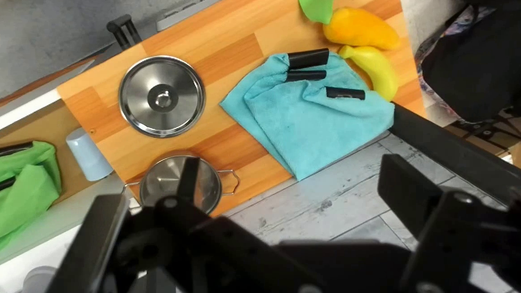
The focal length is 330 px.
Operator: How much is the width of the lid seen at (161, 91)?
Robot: 98 mm
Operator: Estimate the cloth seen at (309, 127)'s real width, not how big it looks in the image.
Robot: 153 mm
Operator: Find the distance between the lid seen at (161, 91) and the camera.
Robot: 382 mm
